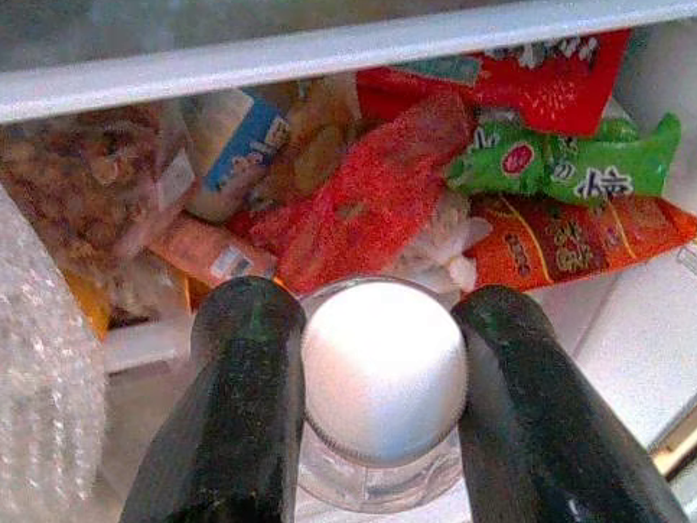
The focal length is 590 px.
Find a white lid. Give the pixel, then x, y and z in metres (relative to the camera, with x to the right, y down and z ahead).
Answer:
(381, 369), at (0.005, 0.016, 0.088)

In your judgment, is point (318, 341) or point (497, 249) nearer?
point (318, 341)

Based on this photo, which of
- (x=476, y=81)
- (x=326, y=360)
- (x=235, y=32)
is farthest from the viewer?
(x=476, y=81)

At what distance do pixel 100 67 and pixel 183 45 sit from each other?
0.038 meters

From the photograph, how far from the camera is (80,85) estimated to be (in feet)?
0.809

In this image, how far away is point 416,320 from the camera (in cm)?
9.3

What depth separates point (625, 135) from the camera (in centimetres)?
36.2

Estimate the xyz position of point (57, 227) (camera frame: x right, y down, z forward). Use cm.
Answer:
(-16.4, -1.9, 32.6)

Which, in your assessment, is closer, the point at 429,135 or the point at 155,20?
the point at 155,20

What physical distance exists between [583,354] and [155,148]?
45.3 cm

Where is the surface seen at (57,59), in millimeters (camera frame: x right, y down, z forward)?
(-128, -88, 257)

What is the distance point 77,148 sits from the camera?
0.313 metres

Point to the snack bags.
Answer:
(551,166)

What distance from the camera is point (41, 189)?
0.313m

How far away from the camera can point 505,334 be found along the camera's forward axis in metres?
0.081

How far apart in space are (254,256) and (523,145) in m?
0.191

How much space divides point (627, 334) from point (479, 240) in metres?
0.221

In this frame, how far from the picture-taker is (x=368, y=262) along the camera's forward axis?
0.389 metres

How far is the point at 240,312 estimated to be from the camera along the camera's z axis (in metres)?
0.085
